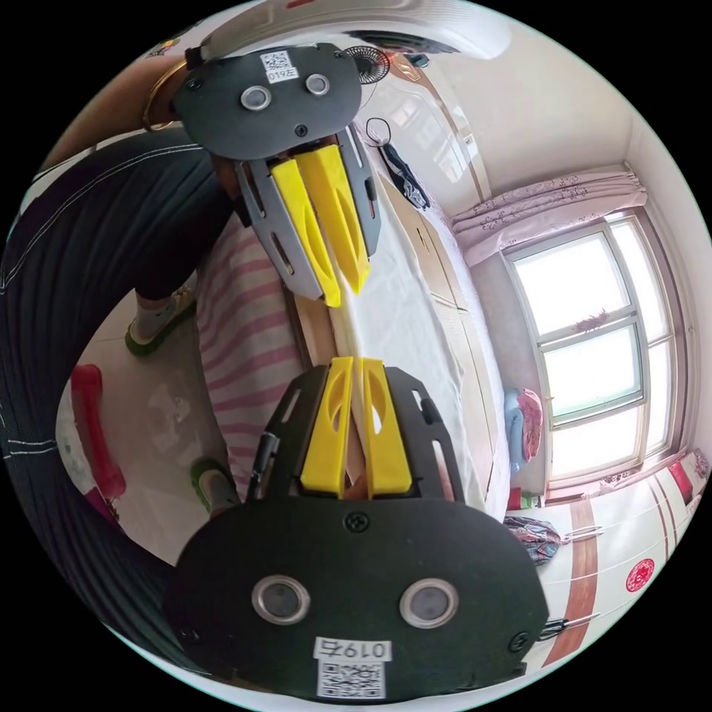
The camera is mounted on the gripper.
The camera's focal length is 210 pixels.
Is it the case that point (222, 297) is closer to the camera than point (509, 513)? (yes/no) Yes
Estimate the camera's range to point (509, 325). ~2.40 m
Estimate how far from the lens point (486, 194) is. ~1.95 m
How much farther away does point (545, 325) sit than point (427, 330)? ~1.78 m
